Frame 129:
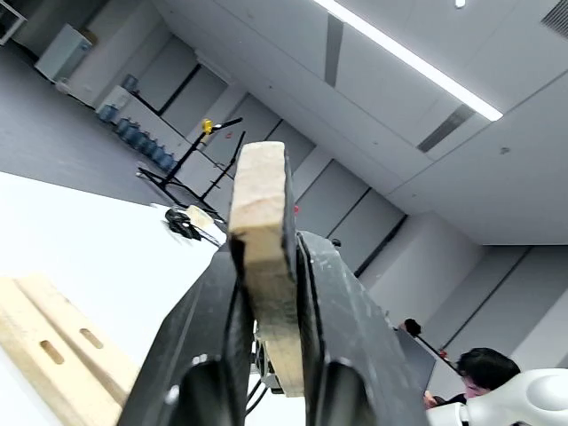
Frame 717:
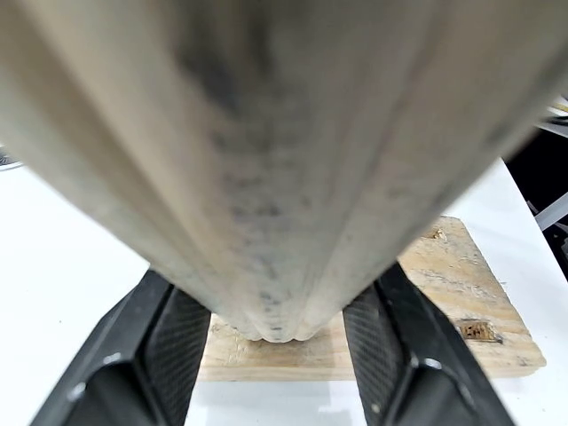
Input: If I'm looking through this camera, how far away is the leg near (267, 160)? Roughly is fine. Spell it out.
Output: Three centimetres
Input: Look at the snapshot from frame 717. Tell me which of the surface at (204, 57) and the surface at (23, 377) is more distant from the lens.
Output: The surface at (23, 377)
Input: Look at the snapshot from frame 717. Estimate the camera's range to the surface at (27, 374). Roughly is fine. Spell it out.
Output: Thirteen centimetres
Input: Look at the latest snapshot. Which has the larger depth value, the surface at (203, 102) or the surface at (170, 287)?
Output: The surface at (170, 287)
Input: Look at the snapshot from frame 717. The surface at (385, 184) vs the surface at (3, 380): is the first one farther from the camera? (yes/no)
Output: No
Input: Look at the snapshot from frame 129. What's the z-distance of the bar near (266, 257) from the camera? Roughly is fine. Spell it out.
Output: Six centimetres
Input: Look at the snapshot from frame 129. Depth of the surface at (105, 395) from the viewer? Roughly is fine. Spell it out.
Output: Twenty-six centimetres
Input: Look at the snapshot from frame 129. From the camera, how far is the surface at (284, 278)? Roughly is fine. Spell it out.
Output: Seven centimetres
